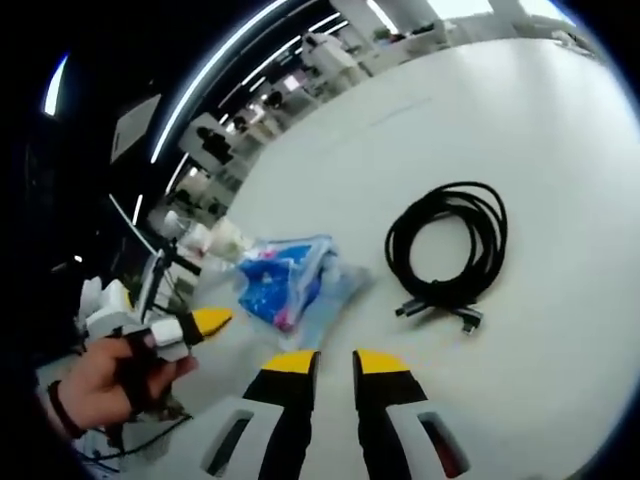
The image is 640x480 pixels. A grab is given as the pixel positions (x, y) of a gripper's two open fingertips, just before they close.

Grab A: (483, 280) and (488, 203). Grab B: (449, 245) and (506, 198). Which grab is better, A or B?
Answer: B

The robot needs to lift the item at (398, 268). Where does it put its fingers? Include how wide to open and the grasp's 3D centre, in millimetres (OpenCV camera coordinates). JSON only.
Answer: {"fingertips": [[454, 244], [516, 218]], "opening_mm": 60, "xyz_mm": [123, -14, 132]}

